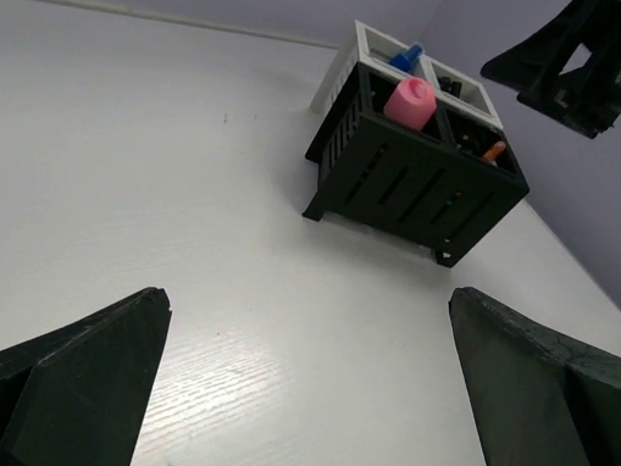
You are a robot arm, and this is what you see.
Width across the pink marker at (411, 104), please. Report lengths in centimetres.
3.9 cm

